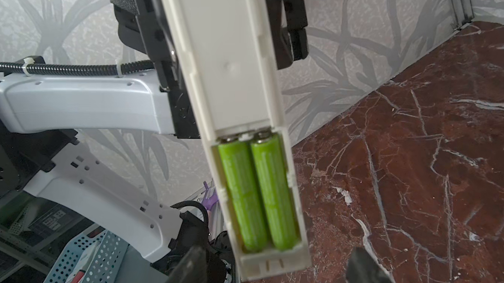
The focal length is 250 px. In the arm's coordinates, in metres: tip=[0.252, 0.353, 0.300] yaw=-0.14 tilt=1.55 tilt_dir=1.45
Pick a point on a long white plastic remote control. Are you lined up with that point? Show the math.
Long white plastic remote control: at (219, 23)
Going straight down, the gripper lands at: (270, 258)
Offset right in the picture ≈ 0.028 m, after correcting for the viewing angle (in raw pixels, the point is left of the landing spot)
Offset up in the picture ≈ 0.017 m
Picture right, in the arm's axes = (cos(yaw), sin(yaw)) = (cos(-0.14), sin(-0.14)) = (0.990, -0.140)
Picture up, in the arm's axes = (-sin(yaw), cos(yaw)) = (0.140, 0.990)
Move = offset right × picture right + offset up × picture up = 0.028 × (0.990, -0.140) + 0.017 × (0.140, 0.990) = (0.030, 0.013) m
New position = tip + move = (0.252, 0.353) + (0.030, 0.013) = (0.282, 0.366) m
Distance to move = √(0.030² + 0.013²) = 0.033 m
Lined up (within 0.02 m)? 0.033 ≥ 0.02, so no
